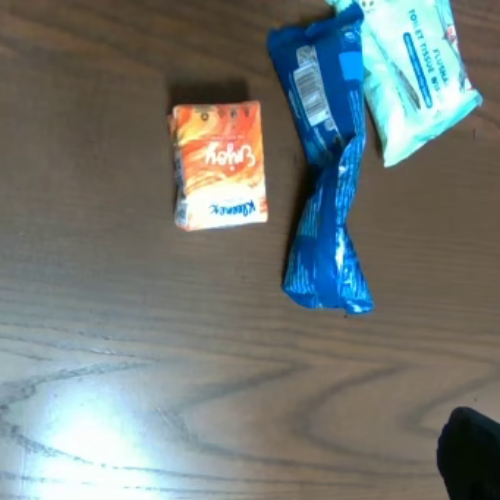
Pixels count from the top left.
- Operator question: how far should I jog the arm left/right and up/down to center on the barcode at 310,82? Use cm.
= 6.1 right, then 4.4 up
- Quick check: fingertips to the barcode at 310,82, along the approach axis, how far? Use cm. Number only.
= 23.9
